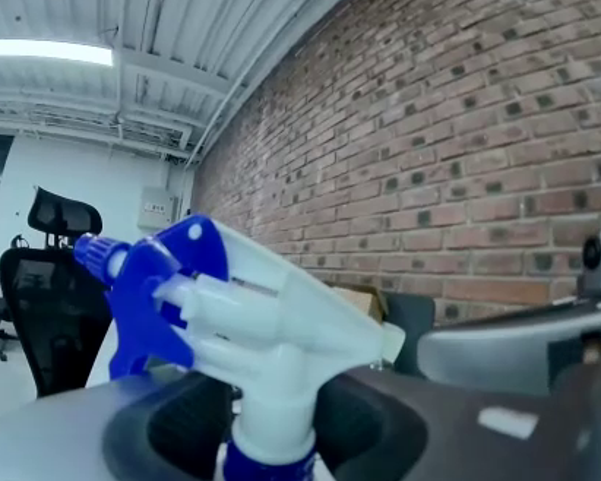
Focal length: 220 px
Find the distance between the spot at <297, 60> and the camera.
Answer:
About 112.1 centimetres.
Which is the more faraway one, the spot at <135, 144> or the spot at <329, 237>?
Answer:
The spot at <135, 144>.
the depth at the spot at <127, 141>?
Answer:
About 202.5 centimetres.
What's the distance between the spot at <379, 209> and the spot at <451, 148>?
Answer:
About 25.7 centimetres.
